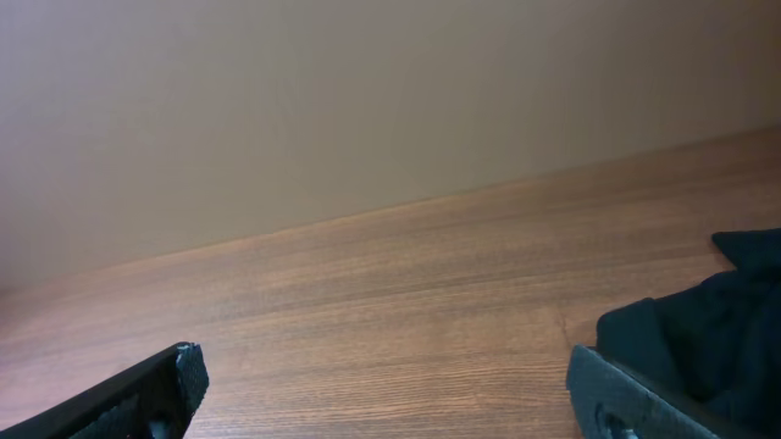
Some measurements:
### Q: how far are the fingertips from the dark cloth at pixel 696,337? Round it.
approximately 0.27 m

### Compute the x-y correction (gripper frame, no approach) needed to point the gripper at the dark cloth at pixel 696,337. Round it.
0.21 m right, 0.11 m down

